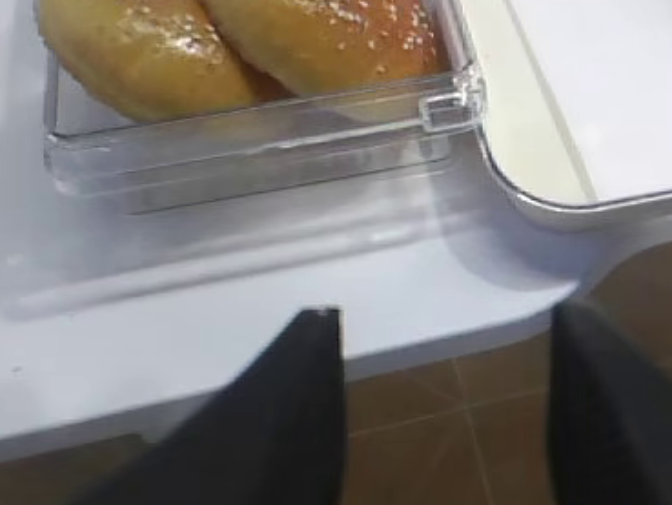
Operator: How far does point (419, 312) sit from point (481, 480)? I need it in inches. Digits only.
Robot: 31.6
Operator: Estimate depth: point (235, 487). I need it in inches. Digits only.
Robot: 2.9
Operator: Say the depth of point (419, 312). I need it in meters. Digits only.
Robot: 0.295
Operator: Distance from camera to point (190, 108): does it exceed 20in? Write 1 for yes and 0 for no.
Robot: 0
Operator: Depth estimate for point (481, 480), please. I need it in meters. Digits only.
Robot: 1.047
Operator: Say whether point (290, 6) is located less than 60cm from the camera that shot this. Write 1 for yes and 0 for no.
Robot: 1
